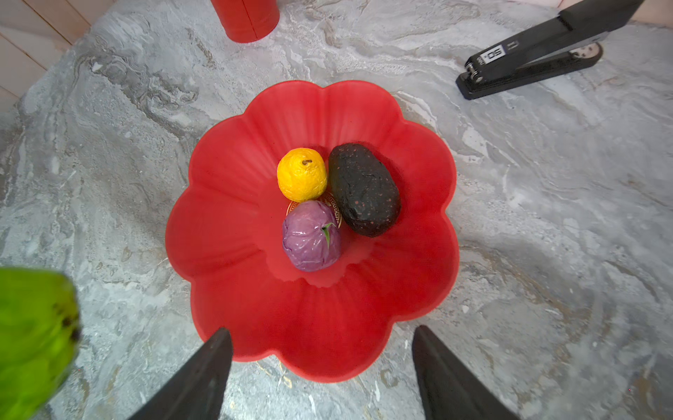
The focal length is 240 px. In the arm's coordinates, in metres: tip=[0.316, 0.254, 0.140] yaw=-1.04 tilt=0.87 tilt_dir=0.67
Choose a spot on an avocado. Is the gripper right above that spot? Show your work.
Avocado: pixel (361, 182)
Where the gripper would land: (338, 324)
Error right in the picture ≈ 0.025 m
Error up in the picture ≈ 0.101 m
Picture right, in the arm's axes = (cos(yaw), sin(yaw)) = (cos(-1.04), sin(-1.04)) = (0.506, -0.862)
Picture up, in the arm's axes = (-sin(yaw), cos(yaw)) = (0.862, 0.506)
Move = error right · picture right + error up · picture up = 0.025 · (0.506, -0.862) + 0.101 · (0.862, 0.506) = (0.100, 0.030) m
Goal = tip + move = (0.316, 0.254) + (0.100, 0.030) = (0.416, 0.284) m
Length of the move = √(0.100² + 0.030²) = 0.104 m
Lined up (within 0.02 m)? 0.104 ≥ 0.02, so no
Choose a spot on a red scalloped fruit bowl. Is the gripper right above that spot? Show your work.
Red scalloped fruit bowl: pixel (319, 318)
Where the gripper would land: (338, 324)
Error right in the picture ≈ -0.018 m
Error up in the picture ≈ 0.003 m
Picture right, in the arm's axes = (cos(yaw), sin(yaw)) = (cos(-1.04), sin(-1.04)) = (0.506, -0.862)
Picture up, in the arm's axes = (-sin(yaw), cos(yaw)) = (0.862, 0.506)
Move = error right · picture right + error up · picture up = -0.018 · (0.506, -0.862) + 0.003 · (0.862, 0.506) = (-0.007, 0.017) m
Goal = tip + move = (0.316, 0.254) + (-0.007, 0.017) = (0.309, 0.271) m
Length of the move = √((-0.007)² + 0.017²) = 0.018 m
Lined up (within 0.02 m)? 0.018 < 0.02, so yes
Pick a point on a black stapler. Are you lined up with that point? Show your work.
Black stapler: pixel (555, 48)
Where the gripper would land: (338, 324)
Error right in the picture ≈ 0.227 m
Error up in the picture ≈ 0.234 m
Picture right, in the arm's axes = (cos(yaw), sin(yaw)) = (cos(-1.04), sin(-1.04)) = (0.506, -0.862)
Picture up, in the arm's axes = (-sin(yaw), cos(yaw)) = (0.862, 0.506)
Move = error right · picture right + error up · picture up = 0.227 · (0.506, -0.862) + 0.234 · (0.862, 0.506) = (0.317, -0.077) m
Goal = tip + move = (0.316, 0.254) + (0.317, -0.077) = (0.633, 0.177) m
Length of the move = √(0.317² + (-0.077)²) = 0.326 m
Lined up (within 0.02 m)? 0.326 ≥ 0.02, so no
